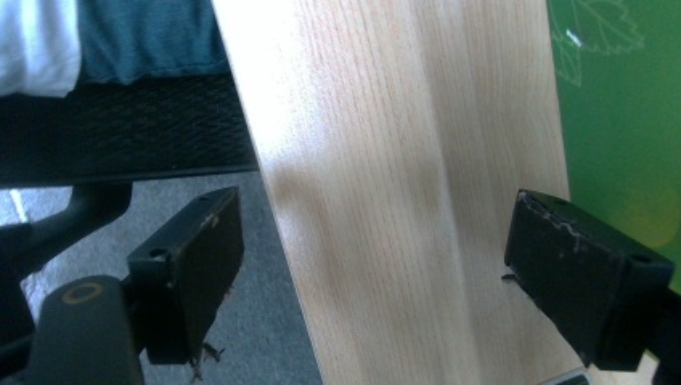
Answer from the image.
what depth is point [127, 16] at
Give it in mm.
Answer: 186 mm
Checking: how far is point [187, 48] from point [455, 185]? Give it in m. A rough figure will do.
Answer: 0.18 m
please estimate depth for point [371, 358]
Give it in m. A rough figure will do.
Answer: 0.14 m
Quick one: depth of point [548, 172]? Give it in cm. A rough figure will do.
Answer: 13 cm
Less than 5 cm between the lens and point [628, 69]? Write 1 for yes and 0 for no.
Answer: 0
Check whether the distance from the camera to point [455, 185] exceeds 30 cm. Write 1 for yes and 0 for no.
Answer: 0
